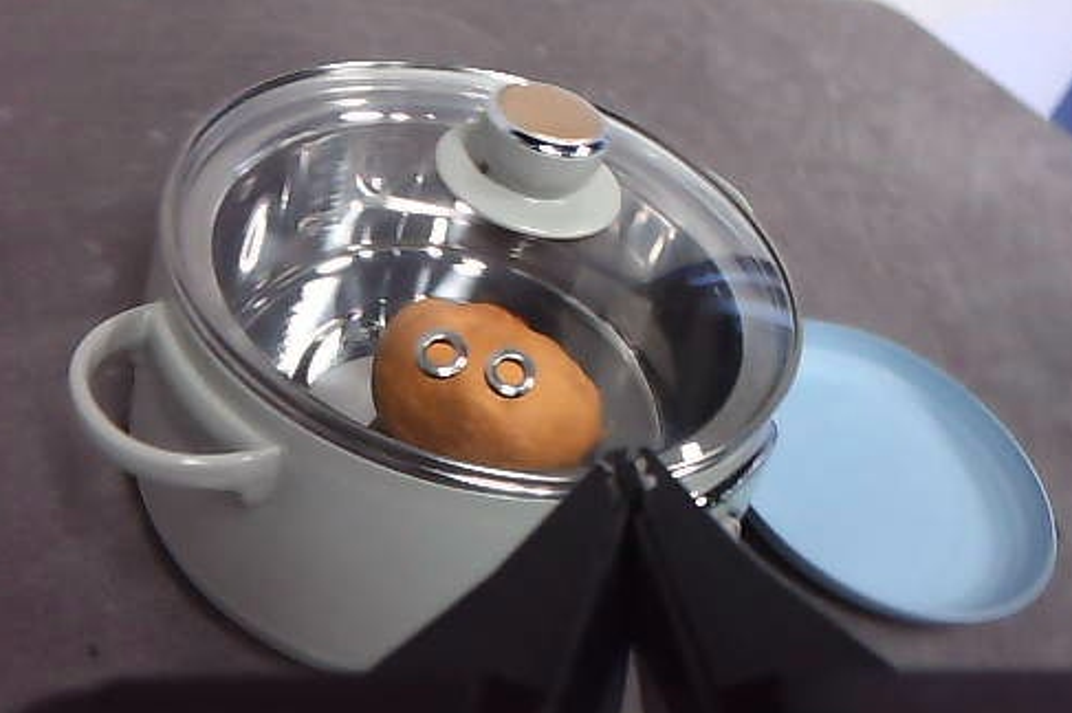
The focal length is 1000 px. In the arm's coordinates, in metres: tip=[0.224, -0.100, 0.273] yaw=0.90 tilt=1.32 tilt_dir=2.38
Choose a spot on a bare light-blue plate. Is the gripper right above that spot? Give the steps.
Bare light-blue plate: at (899, 494)
Where the gripper would land: below the image
Offset right in the image: about 0.233 m
Offset up in the image: about 0.278 m
Image right, in the arm's axes = (cos(yaw), sin(yaw)) = (cos(0.90), sin(0.90)) = (0.622, 0.783)
Image up, in the arm's axes = (-sin(yaw), cos(yaw)) = (-0.783, 0.622)
Move = offset right * image right + offset up * image up = 0.233 * (0.622, 0.783) + 0.278 * (-0.783, 0.622) = (-0.073, 0.355) m
Goal = tip + move = (0.224, -0.100) + (-0.073, 0.355) = (0.151, 0.255) m
Length of the move = sqrt((-0.073)^2 + 0.355^2) = 0.362 m
Lined up (within 0.02 m)? 0.362 >= 0.02, so no
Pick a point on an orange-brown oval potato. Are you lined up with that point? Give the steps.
Orange-brown oval potato: at (547, 428)
Where the gripper would land: below the image
Offset right in the image: about 0.018 m
Offset up in the image: about 0.167 m
Image right, in the arm's axes = (cos(yaw), sin(yaw)) = (cos(0.90), sin(0.90)) = (0.622, 0.783)
Image up, in the arm's axes = (-sin(yaw), cos(yaw)) = (-0.783, 0.622)
Move = offset right * image right + offset up * image up = 0.018 * (0.622, 0.783) + 0.167 * (-0.783, 0.622) = (-0.120, 0.118) m
Goal = tip + move = (0.224, -0.100) + (-0.120, 0.118) = (0.104, 0.018) m
Length of the move = sqrt((-0.120)^2 + 0.118^2) = 0.168 m
Lined up (within 0.02 m)? 0.168 >= 0.02, so no
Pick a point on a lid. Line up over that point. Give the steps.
Lid: at (351, 192)
Where the gripper would land: below the image
Offset right in the image: about -0.077 m
Offset up in the image: about 0.289 m
Image right, in the arm's axes = (cos(yaw), sin(yaw)) = (cos(0.90), sin(0.90)) = (0.622, 0.783)
Image up, in the arm's axes = (-sin(yaw), cos(yaw)) = (-0.783, 0.622)
Move = offset right * image right + offset up * image up = -0.077 * (0.622, 0.783) + 0.289 * (-0.783, 0.622) = (-0.274, 0.119) m
Goal = tip + move = (0.224, -0.100) + (-0.274, 0.119) = (-0.050, 0.019) m
Length of the move = sqrt((-0.274)^2 + 0.119^2) = 0.299 m
Lined up already (within 0.02 m)? 0.299 >= 0.02, so no
